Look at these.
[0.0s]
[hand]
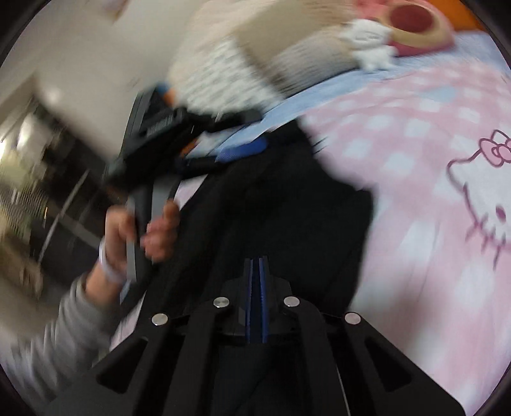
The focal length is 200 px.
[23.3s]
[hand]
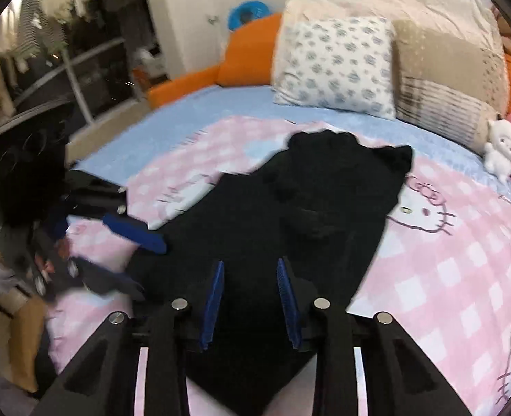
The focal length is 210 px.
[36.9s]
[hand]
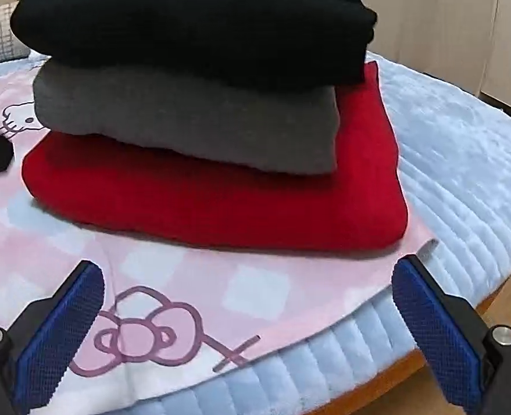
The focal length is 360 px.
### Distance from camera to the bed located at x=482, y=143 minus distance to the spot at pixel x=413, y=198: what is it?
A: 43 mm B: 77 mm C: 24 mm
B

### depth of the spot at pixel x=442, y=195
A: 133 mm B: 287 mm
B

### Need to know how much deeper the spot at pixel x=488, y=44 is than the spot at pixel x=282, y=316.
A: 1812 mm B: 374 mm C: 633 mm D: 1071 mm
D

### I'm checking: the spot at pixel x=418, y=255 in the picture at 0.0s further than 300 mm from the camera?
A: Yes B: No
B

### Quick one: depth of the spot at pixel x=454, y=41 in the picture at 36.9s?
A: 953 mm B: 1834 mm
B

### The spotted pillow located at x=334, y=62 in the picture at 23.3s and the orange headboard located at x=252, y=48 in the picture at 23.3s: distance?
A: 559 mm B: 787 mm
A

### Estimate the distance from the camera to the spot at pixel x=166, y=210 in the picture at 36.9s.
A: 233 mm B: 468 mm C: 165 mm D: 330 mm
A

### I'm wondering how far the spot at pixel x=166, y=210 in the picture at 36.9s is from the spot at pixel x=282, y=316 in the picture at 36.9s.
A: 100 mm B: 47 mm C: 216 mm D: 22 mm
A

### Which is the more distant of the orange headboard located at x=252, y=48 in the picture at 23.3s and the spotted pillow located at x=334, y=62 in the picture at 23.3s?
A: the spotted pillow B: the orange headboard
B

